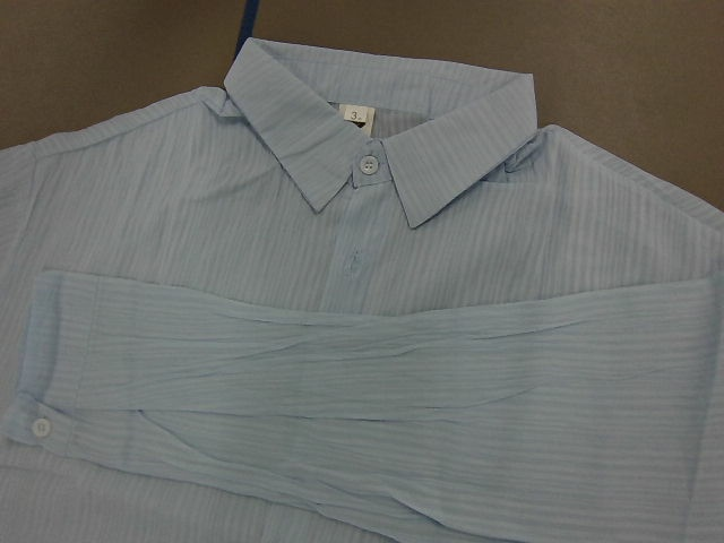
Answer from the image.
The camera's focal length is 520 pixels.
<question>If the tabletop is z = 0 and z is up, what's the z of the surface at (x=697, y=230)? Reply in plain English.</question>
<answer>Its height is 0.0 centimeters.</answer>
